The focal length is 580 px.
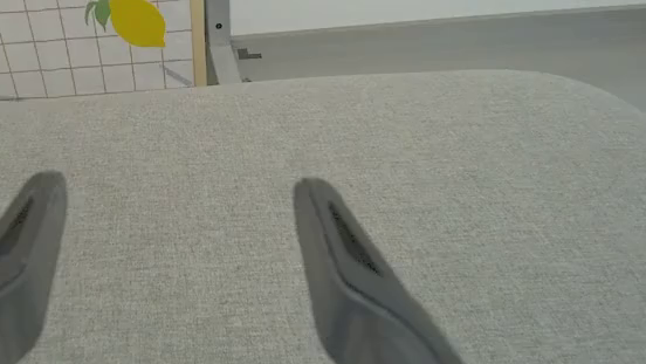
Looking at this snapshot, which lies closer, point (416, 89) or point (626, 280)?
point (626, 280)

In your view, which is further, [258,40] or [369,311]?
[258,40]

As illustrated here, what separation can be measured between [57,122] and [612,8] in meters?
1.14

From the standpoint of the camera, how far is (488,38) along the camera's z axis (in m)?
1.17

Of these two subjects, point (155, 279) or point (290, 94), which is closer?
point (155, 279)

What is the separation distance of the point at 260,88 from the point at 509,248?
186mm

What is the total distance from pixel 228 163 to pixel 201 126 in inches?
1.73

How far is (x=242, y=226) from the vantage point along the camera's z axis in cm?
27.2

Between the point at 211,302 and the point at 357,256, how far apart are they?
0.15 m

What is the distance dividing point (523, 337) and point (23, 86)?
0.79m

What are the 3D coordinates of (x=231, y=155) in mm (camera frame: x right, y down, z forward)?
(-50, -15, 321)

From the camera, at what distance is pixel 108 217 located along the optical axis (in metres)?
0.26

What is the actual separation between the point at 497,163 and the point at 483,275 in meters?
0.09

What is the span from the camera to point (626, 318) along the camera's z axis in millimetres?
282

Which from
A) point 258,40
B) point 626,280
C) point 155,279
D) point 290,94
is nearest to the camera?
point 155,279

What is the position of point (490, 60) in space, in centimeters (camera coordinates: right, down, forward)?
(29.0, -22.0, 113.2)

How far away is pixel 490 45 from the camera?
1168 mm

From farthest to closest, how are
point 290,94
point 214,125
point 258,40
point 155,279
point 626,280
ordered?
point 258,40 > point 290,94 > point 214,125 > point 626,280 > point 155,279

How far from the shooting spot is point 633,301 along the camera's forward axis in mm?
291

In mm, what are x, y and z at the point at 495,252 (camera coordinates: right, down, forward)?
(76, 31, 298)

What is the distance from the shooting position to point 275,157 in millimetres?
325

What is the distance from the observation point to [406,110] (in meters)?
0.39

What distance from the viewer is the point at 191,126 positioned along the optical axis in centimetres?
34.5
